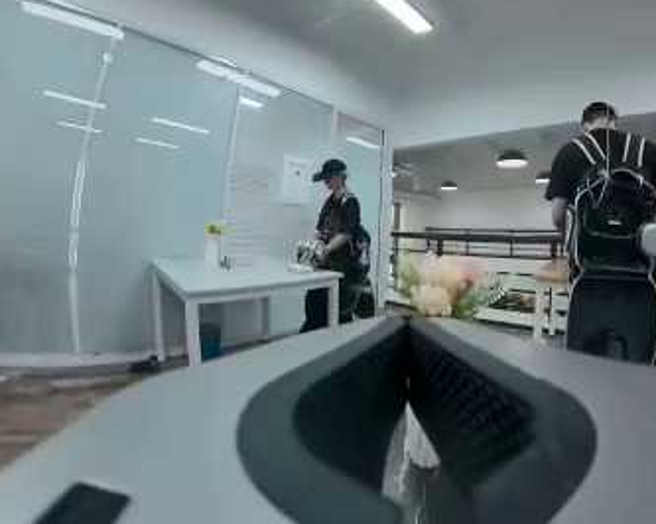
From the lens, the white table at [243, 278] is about 6.0 feet away.
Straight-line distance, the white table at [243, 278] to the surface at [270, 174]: 4.2 feet.
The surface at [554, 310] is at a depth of 7.8 feet.
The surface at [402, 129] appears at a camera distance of 11.8 feet.
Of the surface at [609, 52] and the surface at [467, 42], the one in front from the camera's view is the surface at [609, 52].
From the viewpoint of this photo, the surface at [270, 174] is 8.9 feet away.
